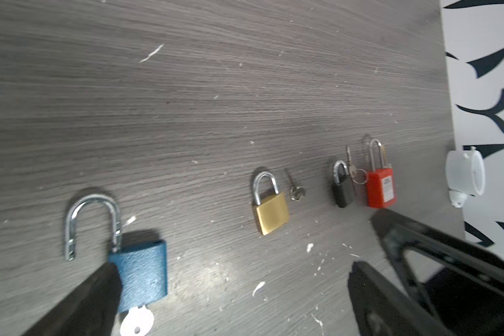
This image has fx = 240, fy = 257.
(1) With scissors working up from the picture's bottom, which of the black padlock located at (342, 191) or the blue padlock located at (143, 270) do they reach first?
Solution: the blue padlock
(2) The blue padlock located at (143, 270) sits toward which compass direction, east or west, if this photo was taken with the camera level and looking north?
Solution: west
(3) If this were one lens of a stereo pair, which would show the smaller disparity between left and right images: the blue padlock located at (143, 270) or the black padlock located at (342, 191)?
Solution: the black padlock
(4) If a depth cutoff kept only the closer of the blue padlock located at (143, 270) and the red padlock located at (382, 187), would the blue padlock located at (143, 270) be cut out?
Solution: no
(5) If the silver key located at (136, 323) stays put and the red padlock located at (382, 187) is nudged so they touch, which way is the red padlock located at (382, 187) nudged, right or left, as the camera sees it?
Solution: left
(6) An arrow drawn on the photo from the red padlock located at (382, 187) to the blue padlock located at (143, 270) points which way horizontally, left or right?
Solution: left
